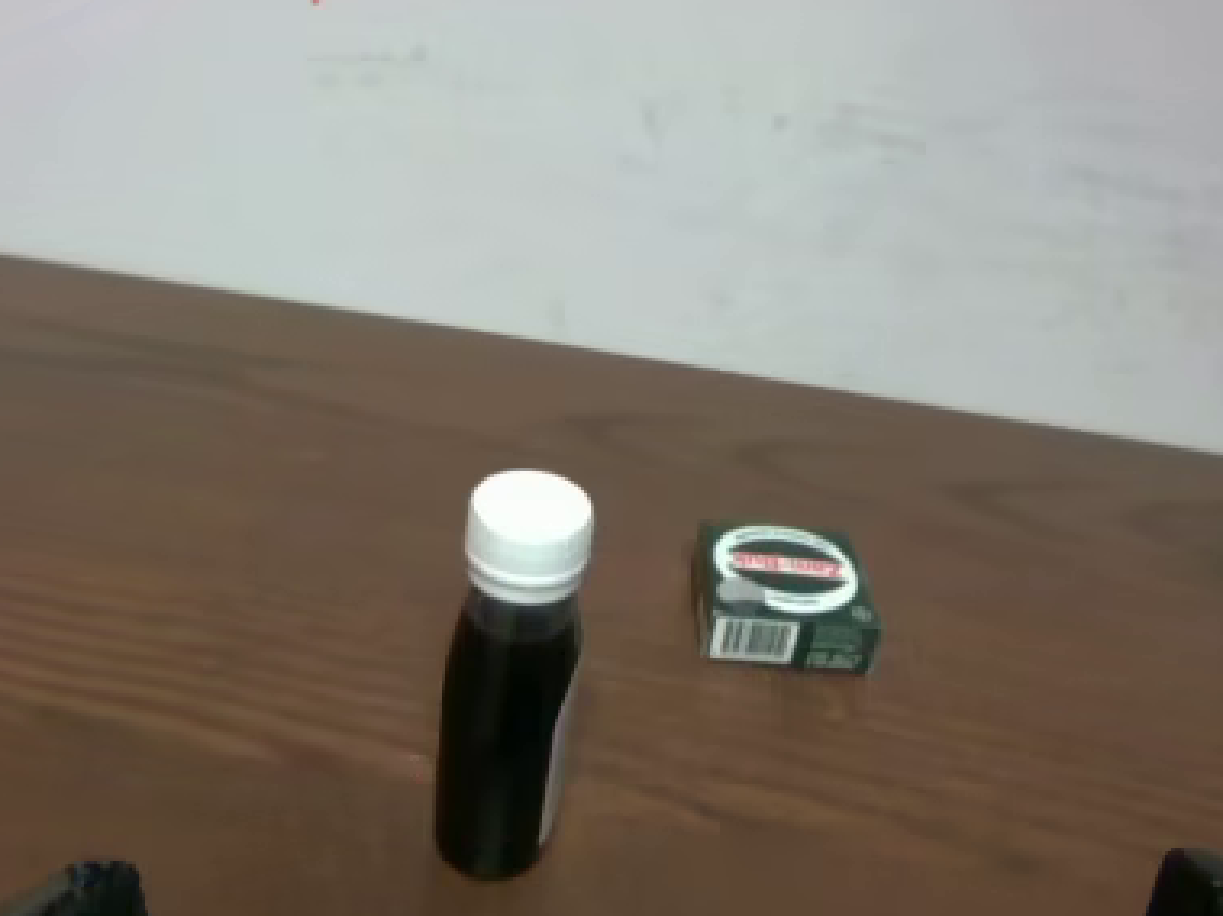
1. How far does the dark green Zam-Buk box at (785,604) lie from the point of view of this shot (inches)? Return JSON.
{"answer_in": 15.0}
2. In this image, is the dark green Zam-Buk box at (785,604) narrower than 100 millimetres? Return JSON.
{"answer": true}
